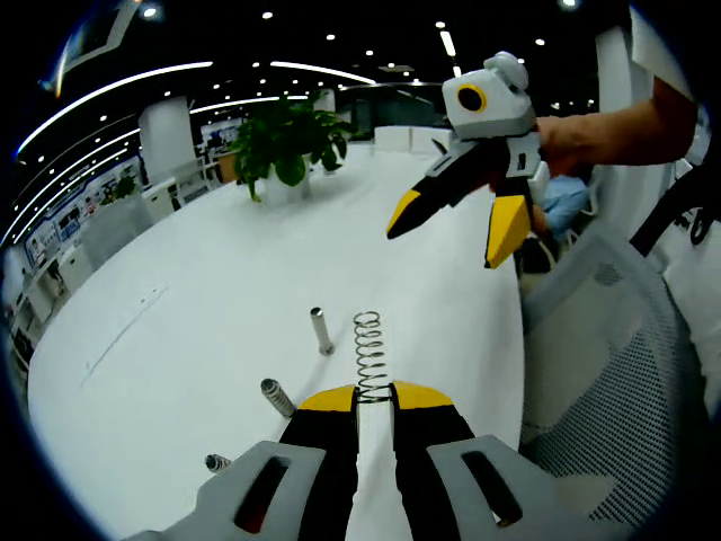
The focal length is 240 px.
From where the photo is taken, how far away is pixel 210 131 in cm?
406.5

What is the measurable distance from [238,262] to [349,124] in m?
0.423

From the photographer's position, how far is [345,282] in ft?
1.114

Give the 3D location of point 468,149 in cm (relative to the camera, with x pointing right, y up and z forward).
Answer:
(9.4, 12.0, 19.2)

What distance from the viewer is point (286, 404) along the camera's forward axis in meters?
0.172

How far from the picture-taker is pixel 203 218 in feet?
2.056

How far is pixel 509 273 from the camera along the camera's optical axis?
33.9cm

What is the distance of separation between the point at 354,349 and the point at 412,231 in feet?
0.925

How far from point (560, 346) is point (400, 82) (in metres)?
6.360

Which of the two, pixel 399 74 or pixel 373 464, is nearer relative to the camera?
pixel 373 464

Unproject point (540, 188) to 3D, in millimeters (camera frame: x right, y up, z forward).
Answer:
(120, 60, 128)

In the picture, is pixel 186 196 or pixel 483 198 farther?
pixel 186 196

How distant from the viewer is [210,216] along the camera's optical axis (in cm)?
62.3

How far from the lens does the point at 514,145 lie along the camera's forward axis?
0.493ft

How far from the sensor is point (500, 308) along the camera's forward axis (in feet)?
0.924

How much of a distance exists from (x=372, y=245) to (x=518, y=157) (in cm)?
29.9

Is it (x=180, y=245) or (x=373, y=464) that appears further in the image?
(x=180, y=245)
